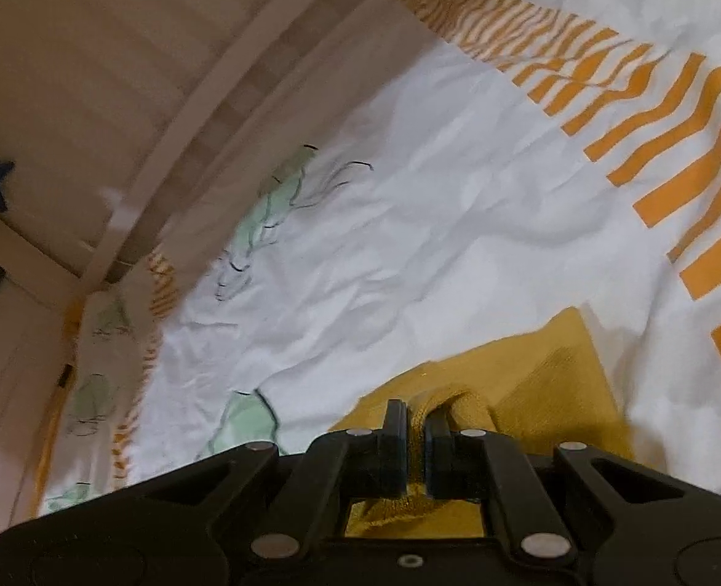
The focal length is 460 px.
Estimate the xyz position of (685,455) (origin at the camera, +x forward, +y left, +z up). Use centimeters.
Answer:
(10.7, -9.7, -4.9)

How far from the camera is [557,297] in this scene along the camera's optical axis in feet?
0.589

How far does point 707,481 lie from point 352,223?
0.329m

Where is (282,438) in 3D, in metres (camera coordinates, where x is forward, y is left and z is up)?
(0.283, 0.051, -0.093)

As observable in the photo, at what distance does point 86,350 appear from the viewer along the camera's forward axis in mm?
934

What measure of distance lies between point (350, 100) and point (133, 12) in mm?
589

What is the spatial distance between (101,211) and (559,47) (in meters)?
1.163

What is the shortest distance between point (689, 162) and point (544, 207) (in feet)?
0.252

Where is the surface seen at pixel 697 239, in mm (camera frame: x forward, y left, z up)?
(136, -123, 21)

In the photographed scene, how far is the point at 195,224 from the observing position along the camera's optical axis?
3.022ft

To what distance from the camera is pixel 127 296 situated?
3.367 feet

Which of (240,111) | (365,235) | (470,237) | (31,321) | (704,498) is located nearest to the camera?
(704,498)

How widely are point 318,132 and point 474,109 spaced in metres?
0.404

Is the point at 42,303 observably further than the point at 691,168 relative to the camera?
Yes

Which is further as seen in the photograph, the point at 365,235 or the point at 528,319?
the point at 365,235

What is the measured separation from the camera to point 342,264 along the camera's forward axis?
0.359 meters

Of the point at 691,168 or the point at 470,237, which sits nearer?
the point at 691,168

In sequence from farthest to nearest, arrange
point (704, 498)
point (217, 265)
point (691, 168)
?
point (217, 265) → point (691, 168) → point (704, 498)

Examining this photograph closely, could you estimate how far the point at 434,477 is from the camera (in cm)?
9.7

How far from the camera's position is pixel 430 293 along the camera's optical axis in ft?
0.808

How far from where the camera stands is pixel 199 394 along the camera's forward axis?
50.2cm

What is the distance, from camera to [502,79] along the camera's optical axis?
0.991 ft

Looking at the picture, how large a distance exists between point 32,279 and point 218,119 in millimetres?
757
